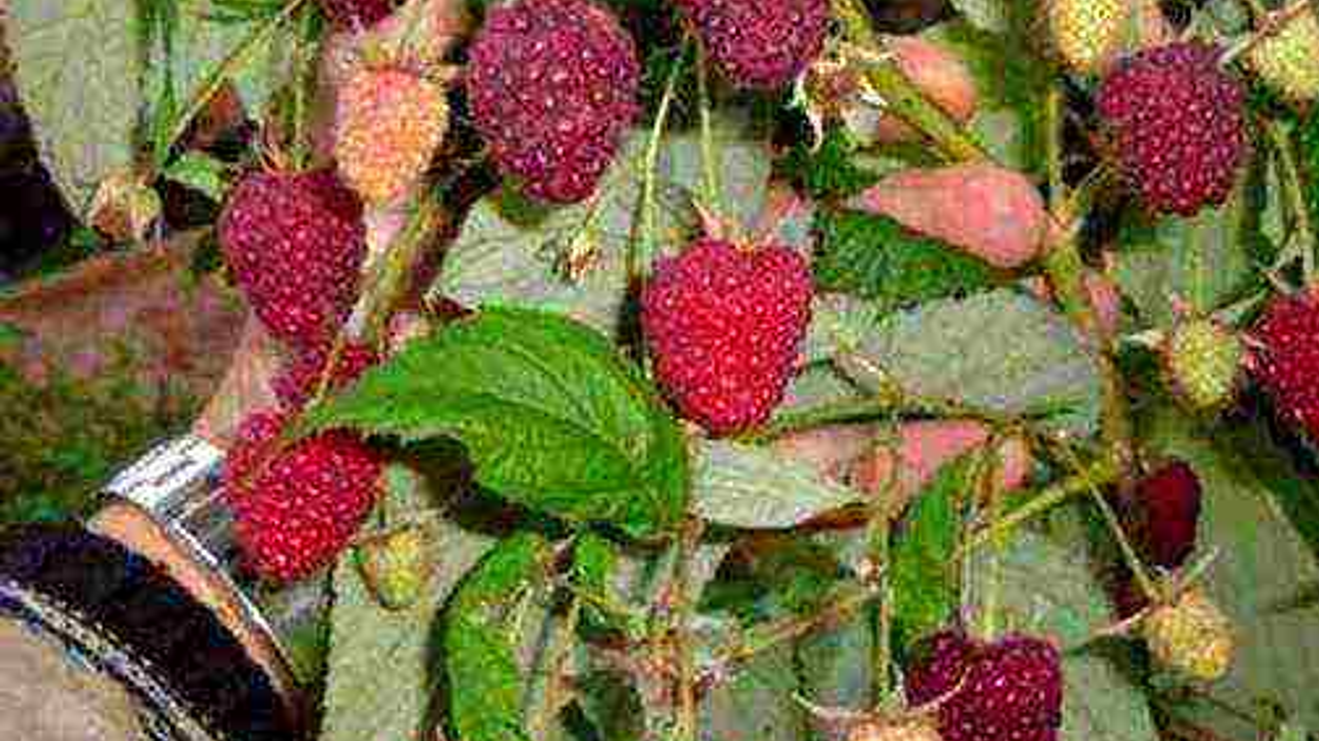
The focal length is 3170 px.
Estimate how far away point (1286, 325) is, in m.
0.555
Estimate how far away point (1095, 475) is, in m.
0.563
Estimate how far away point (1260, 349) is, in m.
0.571
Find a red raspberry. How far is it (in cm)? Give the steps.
Pixel: (728, 331)
Edge pixels: (707, 430), (744, 250)
Span in the image = √((744 - 707)² + (430 - 250)²) = 184 px
Physical span ≈ 2.8 cm
Distance from the camera = focal length · physical span / span in the image = 3170 · 2.8 / 184 = 48.2 cm
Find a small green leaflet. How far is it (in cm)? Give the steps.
Pixel: (532, 417)
Edge pixels: (378, 367), (686, 469)
Span in the image = √((686 - 378)² + (469 - 367)²) = 324 px
Physical span ≈ 4.8 cm
Distance from the camera = focal length · physical span / span in the image = 3170 · 4.8 / 324 = 47.0 cm
